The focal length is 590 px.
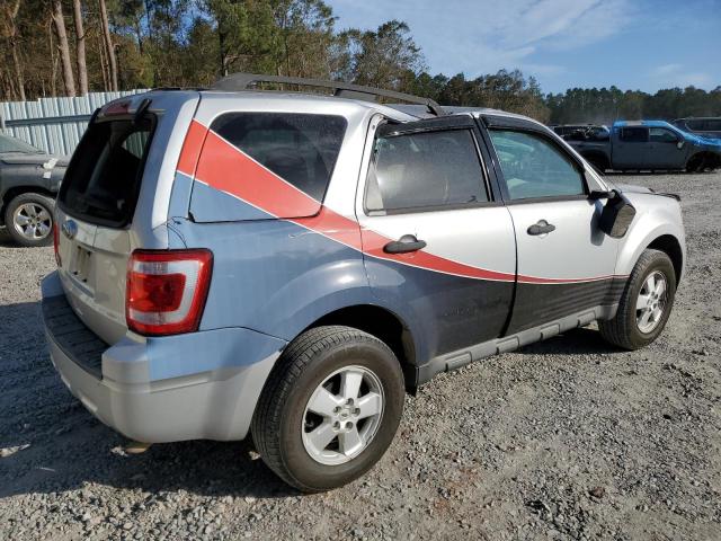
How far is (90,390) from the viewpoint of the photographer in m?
2.46

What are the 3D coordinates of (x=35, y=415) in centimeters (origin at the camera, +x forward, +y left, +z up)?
(350, 194, -86)

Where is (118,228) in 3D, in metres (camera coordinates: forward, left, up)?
(2.38, 0.98, 0.17)

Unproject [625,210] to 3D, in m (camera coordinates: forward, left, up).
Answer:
(3.86, -1.75, 0.40)

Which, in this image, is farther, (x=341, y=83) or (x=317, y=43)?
(x=317, y=43)

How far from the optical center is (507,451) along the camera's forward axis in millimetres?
3113

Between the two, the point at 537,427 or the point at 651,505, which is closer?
the point at 651,505

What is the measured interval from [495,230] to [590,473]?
133cm

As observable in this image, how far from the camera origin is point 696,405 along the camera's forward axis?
3598 mm

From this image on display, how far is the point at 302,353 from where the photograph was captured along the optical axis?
249 cm

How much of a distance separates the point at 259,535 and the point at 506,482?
1.19 meters

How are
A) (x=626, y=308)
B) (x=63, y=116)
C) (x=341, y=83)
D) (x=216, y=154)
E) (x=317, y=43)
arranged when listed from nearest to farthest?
(x=216, y=154)
(x=341, y=83)
(x=626, y=308)
(x=63, y=116)
(x=317, y=43)

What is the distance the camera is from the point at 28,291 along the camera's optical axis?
6.04 metres

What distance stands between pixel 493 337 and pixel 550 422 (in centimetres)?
59

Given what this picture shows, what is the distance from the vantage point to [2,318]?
5.20m

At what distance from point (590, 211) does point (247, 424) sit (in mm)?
2583

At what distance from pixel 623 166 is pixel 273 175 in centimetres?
1924

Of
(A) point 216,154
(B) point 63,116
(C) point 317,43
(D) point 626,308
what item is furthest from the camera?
(C) point 317,43

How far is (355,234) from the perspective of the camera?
267 cm

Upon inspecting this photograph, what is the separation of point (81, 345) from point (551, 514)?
2.25 meters

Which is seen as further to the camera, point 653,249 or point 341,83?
point 653,249

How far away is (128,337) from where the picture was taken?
233 centimetres

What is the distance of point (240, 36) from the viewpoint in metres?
29.3
